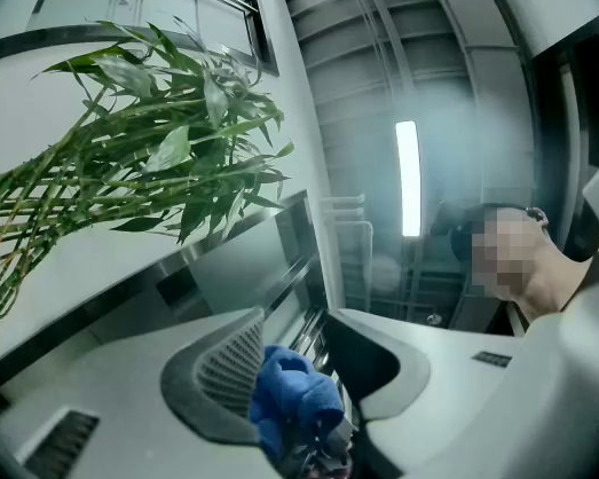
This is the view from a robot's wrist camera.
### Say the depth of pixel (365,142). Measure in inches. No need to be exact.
Roughly 73 in

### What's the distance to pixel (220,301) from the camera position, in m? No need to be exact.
Roughly 1.10 m

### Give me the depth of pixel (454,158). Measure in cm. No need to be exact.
Roughly 142 cm

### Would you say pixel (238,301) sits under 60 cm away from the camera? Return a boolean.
False

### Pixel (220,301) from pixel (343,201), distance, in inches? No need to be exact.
Roughly 62 in

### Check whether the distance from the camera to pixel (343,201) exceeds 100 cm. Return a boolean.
True

